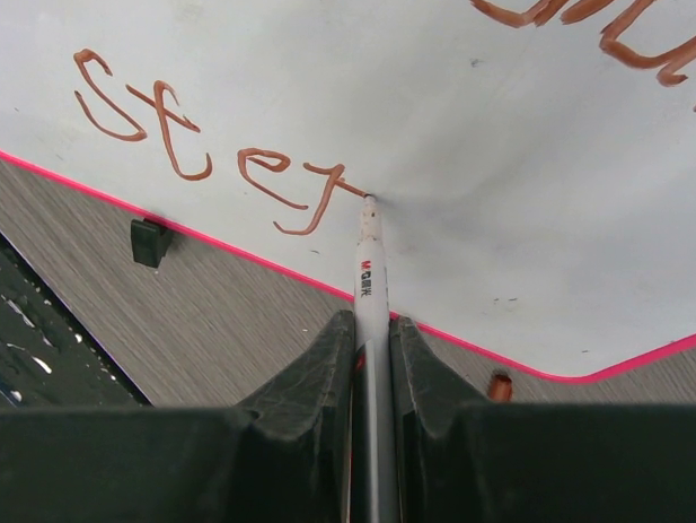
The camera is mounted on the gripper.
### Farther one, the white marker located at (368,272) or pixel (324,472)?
The white marker located at (368,272) lies farther out.

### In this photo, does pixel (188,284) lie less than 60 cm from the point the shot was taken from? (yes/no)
Yes

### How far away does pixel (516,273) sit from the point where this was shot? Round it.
Around 19 cm.

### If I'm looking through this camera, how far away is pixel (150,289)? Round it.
Around 30 cm.

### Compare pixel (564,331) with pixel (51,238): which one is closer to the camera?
The nearer one is pixel (564,331).

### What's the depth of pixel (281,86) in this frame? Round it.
I'd say 15 cm.

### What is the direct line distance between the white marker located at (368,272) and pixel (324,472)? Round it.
8 cm

